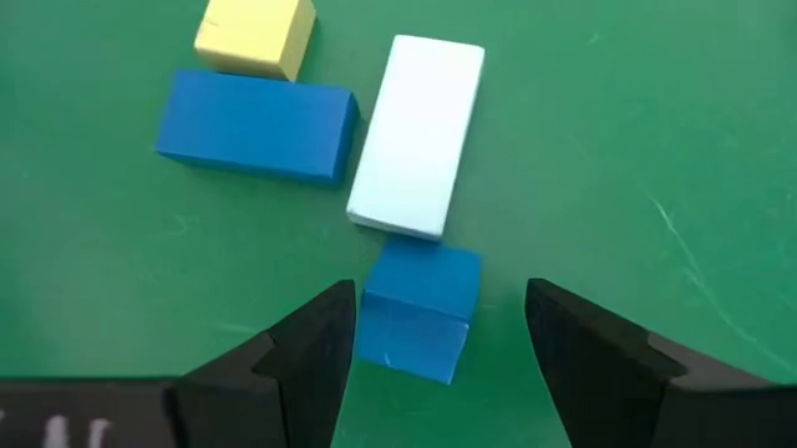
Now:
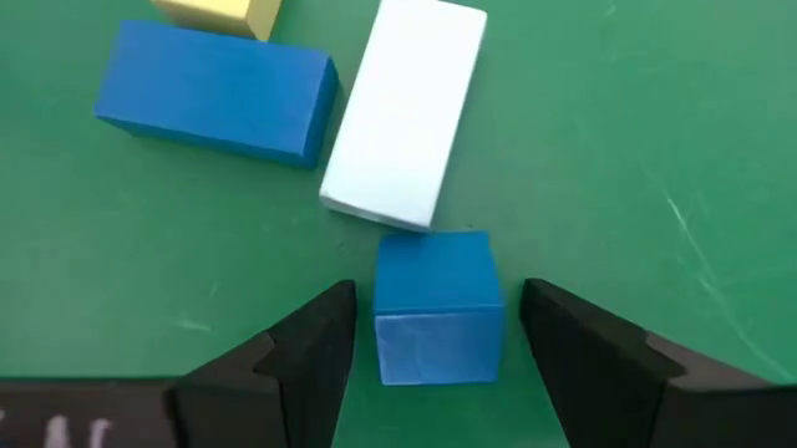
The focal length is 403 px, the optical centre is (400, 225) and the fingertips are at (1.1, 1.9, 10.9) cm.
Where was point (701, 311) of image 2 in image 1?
[689, 301]
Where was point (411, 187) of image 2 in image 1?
[424, 203]
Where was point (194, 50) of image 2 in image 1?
[238, 92]
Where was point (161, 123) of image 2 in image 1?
[209, 155]
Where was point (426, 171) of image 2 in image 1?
[435, 189]
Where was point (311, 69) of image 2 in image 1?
[335, 104]
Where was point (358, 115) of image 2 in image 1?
[377, 142]
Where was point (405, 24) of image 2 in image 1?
[414, 64]
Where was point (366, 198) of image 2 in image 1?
[387, 213]
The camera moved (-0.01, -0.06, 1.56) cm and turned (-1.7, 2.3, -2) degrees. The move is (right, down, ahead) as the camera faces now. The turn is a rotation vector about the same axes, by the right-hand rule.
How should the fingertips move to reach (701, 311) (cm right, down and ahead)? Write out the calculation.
Same point in image 1: (689, 301)
Lens distortion: small
Corrected for the turn = (689, 301) rotated by (1.7, -2.3, 2) degrees = (661, 296)
Shift in x = 661 - 701 = -40 px
Pixels from centre = 661 - 400 = 261 px
Depth = (focal length · move right - pixels from centre · move ahead) / shift = (403 · (-0.01) - 261 · 1.56) / (-40) = (-4.03 - 407.16) / (-40) = -411.19 / (-40) = 10.3 cm
Right of the camera = (x - centre x) · depth / focal length = (701 - 400) · 10.3 / 403 = 7.7 cm
Down from the camera = (y - centre y) · depth / focal length = (311 - 225) · 10.3 / 403 = 2.2 cm
From the fingertips = (right, down, depth) - fingertips = (7.7, 2.2, 10.3) - (1.1, 1.9, 10.9) = (6.6, 0.3, -0.6) cm
Between the fingers? no
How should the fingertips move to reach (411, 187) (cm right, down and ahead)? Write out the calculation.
Same point in image 1: (424, 203)
Lens distortion: small
Corrected for the turn = (424, 203) rotated by (1.7, -2.3, 2) degrees = (409, 192)
Shift in y = 192 - 187 = 5 px, too small to triangulate
Depth by eye ≈ 9.6 cm
Right of the camera = (x - centre x) · depth / focal length = (411 - 400) · 9.6 / 403 = 0.3 cm
Down from the camera = (y - centre y) · depth / focal length = (187 - 225) · 9.6 / 403 = -0.9 cm
From the fingertips = (right, down, depth) - fingertips = (0.3, -0.9, 9.6) - (1.1, 1.9, 10.9) = (-0.8, -2.8, -1.3) cm
Between the fingers? no
